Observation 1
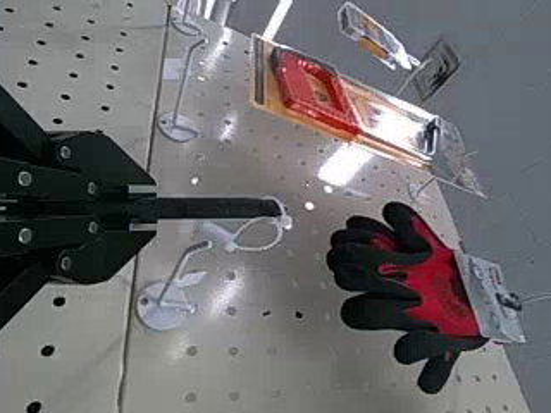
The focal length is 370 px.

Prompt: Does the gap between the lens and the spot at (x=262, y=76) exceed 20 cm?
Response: yes

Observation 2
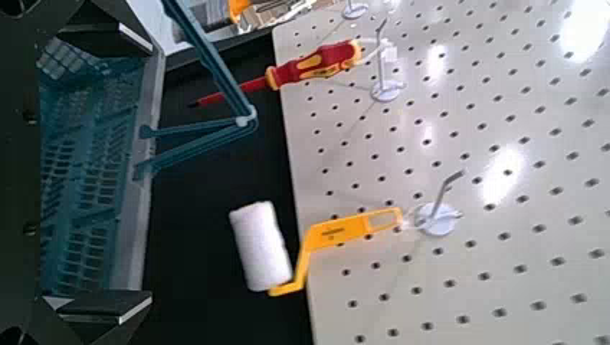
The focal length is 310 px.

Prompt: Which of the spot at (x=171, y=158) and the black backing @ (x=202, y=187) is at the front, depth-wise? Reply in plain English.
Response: For the spot at (x=171, y=158) versus the black backing @ (x=202, y=187), closer to the camera is the spot at (x=171, y=158).

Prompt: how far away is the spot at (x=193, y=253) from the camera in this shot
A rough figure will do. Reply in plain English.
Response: As far as I can tell, the spot at (x=193, y=253) is 37 cm from the camera.

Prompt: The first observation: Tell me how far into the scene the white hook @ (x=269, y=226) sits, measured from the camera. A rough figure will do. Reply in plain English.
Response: The z-distance from the camera to the white hook @ (x=269, y=226) is 35 cm.

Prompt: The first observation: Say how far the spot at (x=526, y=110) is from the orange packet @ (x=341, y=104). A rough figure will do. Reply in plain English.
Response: Taking depth into account, the spot at (x=526, y=110) and the orange packet @ (x=341, y=104) are 88 cm apart.

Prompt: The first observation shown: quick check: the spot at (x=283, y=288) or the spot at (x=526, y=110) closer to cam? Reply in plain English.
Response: Comparing the spot at (x=283, y=288) with the spot at (x=526, y=110), the nearer to the camera is the spot at (x=283, y=288).

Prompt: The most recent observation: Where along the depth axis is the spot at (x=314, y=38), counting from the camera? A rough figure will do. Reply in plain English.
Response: Along the camera's viewing axis, the spot at (x=314, y=38) is 47 cm out.

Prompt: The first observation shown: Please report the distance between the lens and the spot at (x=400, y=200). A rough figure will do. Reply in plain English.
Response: The spot at (x=400, y=200) sits 47 cm from the camera.

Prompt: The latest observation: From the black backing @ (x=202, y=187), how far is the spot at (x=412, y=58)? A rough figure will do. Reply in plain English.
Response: The real-world distance between the black backing @ (x=202, y=187) and the spot at (x=412, y=58) is approximately 32 cm.

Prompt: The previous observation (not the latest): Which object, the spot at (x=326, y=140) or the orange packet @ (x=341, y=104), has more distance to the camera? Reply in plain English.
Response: Of the spot at (x=326, y=140) and the orange packet @ (x=341, y=104), the one with the larger depth is the spot at (x=326, y=140).

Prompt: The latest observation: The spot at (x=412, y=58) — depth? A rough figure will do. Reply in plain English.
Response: The distance between the lens and the spot at (x=412, y=58) is 40 cm.

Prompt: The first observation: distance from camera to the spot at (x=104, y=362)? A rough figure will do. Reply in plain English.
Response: The distance between the camera and the spot at (x=104, y=362) comes out to 23 cm.

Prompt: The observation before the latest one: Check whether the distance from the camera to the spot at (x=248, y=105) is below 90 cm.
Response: yes

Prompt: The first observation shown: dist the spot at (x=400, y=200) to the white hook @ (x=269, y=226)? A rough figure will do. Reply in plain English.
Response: The distance separating the spot at (x=400, y=200) and the white hook @ (x=269, y=226) is roughly 21 cm.

